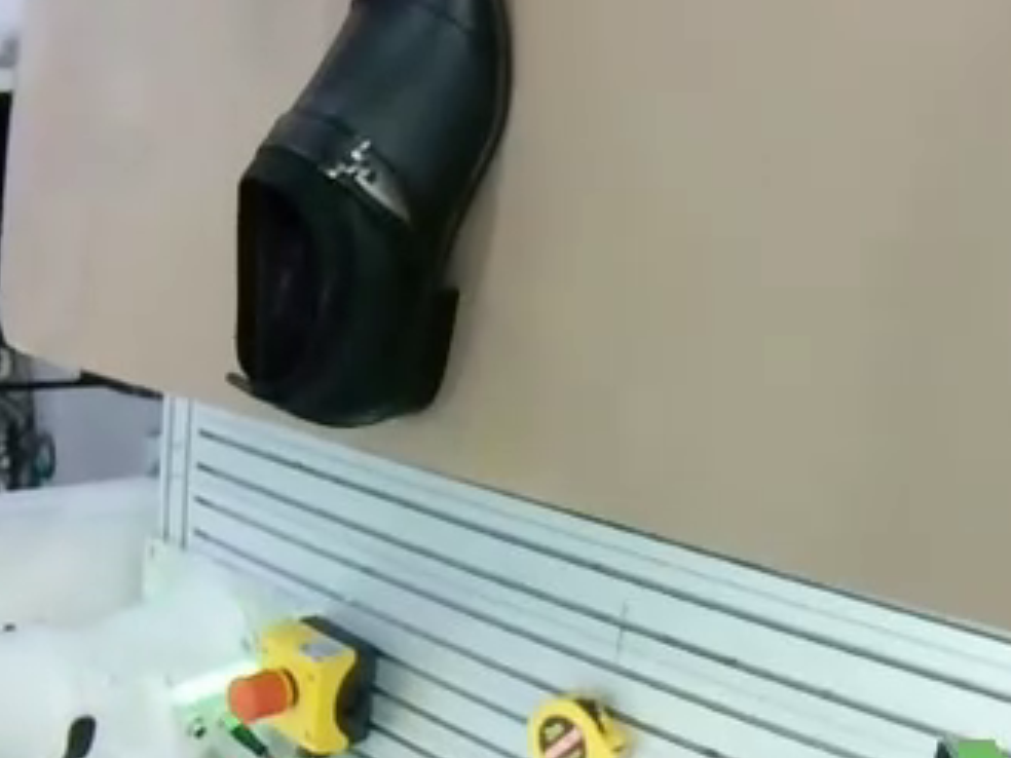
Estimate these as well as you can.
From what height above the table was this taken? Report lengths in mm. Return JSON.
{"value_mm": 408}
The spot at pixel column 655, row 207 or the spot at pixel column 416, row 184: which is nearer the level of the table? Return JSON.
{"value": "spot at pixel column 655, row 207"}
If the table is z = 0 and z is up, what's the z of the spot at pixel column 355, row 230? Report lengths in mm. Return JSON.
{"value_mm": 75}
